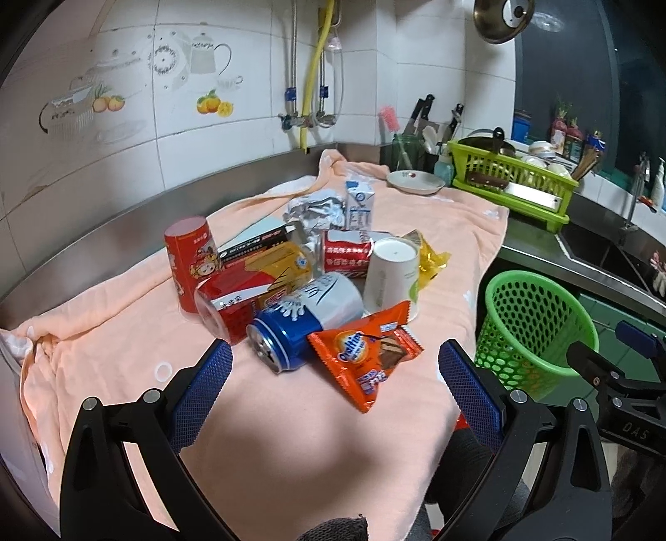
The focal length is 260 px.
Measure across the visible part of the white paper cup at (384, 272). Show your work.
Actual size ≈ 5.7 cm
Opposite edges: (367, 271), (418, 274)
Size in the image = √((418 - 367)² + (274 - 271)²) = 51 px
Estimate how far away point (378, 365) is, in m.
0.209
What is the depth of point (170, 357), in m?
0.237
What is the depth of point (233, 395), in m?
0.209
